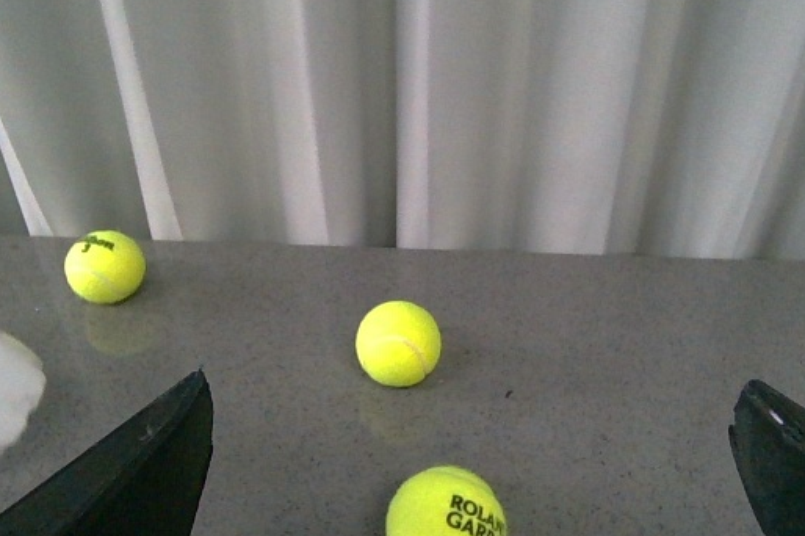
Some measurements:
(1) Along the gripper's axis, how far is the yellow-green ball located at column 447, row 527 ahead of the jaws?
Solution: 13 cm
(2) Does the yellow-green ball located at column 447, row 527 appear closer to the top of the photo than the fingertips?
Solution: no
